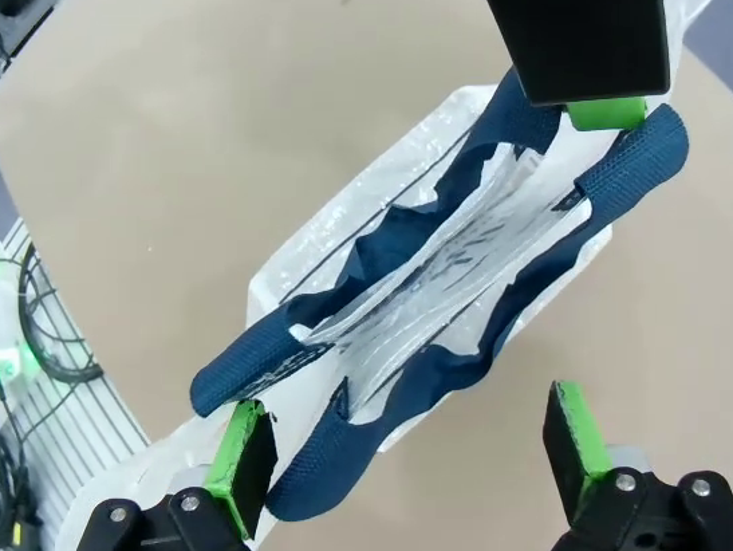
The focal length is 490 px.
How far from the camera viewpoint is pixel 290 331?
128 millimetres

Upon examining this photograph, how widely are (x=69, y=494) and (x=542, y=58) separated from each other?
757mm

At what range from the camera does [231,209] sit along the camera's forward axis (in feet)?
1.320

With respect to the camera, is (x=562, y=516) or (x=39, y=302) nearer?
(x=562, y=516)

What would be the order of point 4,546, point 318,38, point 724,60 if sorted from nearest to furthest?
1. point 318,38
2. point 4,546
3. point 724,60

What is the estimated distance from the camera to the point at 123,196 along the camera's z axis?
0.422 m

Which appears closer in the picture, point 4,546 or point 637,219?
point 637,219

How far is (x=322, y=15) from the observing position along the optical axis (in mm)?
407

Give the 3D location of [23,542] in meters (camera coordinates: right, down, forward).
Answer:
(-0.529, 0.416, 0.529)

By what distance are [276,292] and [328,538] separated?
0.213m

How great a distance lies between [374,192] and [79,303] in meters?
0.306

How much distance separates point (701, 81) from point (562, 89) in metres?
0.404

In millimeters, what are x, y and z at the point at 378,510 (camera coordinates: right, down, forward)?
(10, 191, 362)

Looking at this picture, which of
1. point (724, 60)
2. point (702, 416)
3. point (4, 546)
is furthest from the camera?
point (724, 60)

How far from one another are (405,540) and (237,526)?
1.027ft

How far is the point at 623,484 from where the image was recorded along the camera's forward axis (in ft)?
0.264

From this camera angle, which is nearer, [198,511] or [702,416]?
[198,511]

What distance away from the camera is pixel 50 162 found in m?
0.443

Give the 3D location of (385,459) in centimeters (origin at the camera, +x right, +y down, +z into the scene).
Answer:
(1.5, 14.6, 36.5)

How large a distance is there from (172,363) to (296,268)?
143 mm

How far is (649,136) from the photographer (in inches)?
4.06

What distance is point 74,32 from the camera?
46.0 centimetres

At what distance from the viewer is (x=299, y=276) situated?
0.388 metres
